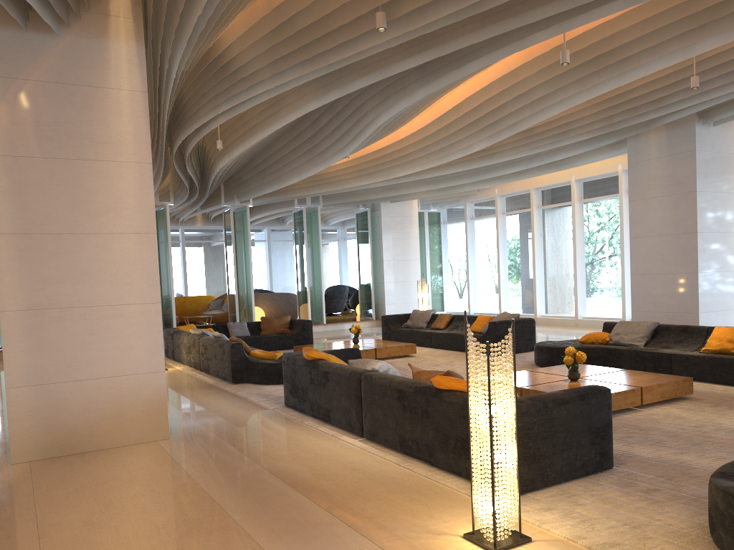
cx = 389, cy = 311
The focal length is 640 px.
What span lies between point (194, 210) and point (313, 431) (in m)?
14.6

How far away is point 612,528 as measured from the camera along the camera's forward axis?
333 centimetres

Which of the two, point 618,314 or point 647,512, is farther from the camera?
point 618,314

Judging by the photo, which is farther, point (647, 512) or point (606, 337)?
point (606, 337)

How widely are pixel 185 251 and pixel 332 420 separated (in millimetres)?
18115

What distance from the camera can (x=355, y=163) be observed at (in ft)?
44.5

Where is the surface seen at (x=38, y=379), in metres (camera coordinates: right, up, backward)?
(-2.90, -0.57, -5.26)

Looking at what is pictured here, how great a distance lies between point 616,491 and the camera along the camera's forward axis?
3.88 m

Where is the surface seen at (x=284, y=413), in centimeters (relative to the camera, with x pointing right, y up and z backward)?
(-109, -107, -664)

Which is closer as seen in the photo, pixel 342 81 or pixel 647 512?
pixel 647 512

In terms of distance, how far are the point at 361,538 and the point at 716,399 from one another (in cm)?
459

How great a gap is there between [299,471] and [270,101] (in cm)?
556

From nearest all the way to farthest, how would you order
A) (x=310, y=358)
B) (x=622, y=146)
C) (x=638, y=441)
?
(x=638, y=441)
(x=310, y=358)
(x=622, y=146)

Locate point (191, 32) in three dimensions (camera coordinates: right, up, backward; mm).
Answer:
(-1812, 2565, -5838)

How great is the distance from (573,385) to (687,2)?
12.5ft

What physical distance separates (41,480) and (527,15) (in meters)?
5.38

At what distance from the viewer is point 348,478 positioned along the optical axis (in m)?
4.42

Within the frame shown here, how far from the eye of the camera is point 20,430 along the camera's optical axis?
5208 millimetres

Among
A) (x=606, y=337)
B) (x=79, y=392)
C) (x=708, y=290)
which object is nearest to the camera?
(x=79, y=392)

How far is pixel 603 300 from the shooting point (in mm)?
14745

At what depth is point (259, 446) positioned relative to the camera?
17.7ft

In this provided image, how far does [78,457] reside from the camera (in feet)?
17.4

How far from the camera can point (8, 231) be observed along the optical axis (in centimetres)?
514
